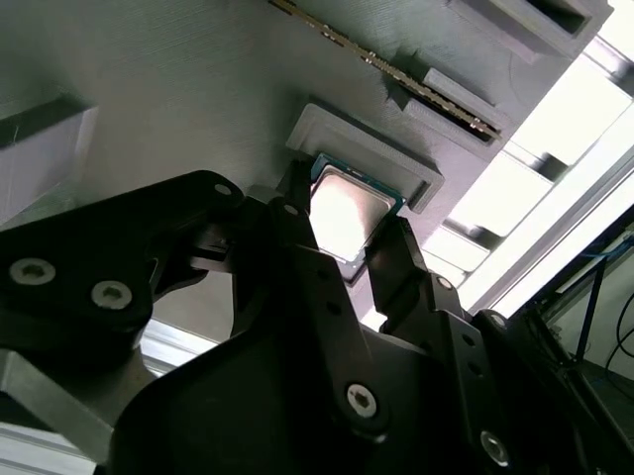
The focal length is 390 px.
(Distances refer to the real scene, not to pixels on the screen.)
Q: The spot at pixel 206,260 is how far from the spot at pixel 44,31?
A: ~0.100 m
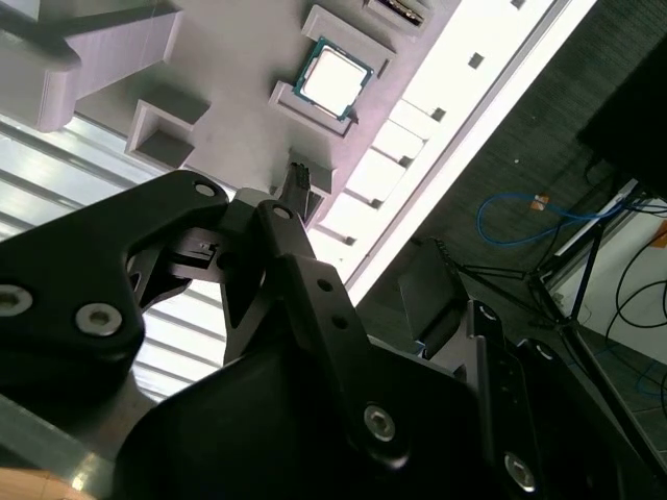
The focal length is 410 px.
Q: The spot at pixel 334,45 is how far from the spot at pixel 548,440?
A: ~0.228 m
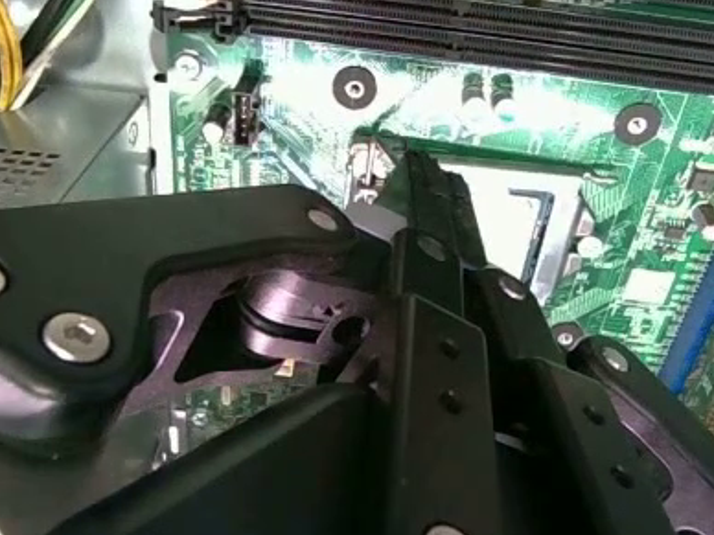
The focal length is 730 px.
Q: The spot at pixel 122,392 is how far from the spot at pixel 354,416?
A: ~0.027 m
